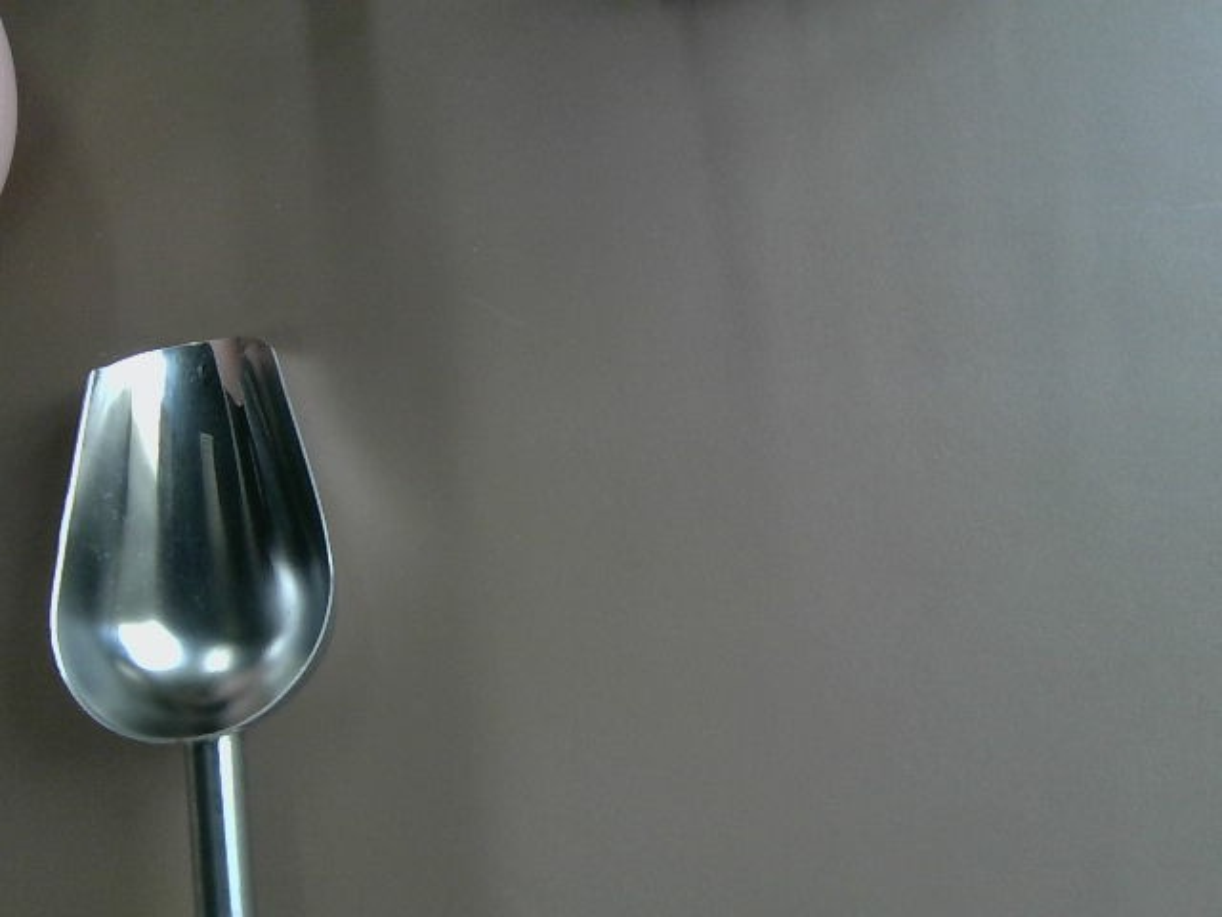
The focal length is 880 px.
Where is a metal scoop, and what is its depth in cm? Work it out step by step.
Pixel: (193, 568)
Edges: (53, 606), (324, 639)
Apparent size = √((324 - 53)² + (639 - 606)²) = 273 px
Real size ≈ 9.4 cm
Distance from the camera = focal length · real size / apparent size = 880 · 9.4 / 273 = 30.3 cm
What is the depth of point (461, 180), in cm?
34.7
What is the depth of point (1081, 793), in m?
0.340
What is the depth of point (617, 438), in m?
0.344
